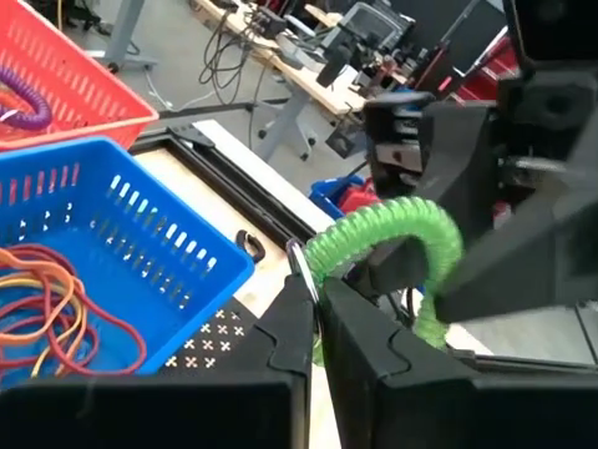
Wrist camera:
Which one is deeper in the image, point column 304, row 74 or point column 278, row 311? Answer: Point column 304, row 74 is further away.
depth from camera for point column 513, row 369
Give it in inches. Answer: 20.5 inches, roughly.
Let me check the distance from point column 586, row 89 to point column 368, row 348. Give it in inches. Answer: I'd say 5.2 inches.
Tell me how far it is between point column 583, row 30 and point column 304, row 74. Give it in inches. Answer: Somewhere around 67.7 inches.
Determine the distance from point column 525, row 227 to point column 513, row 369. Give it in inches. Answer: 19.5 inches or so.
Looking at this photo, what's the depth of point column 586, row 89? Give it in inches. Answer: Approximately 5.6 inches.
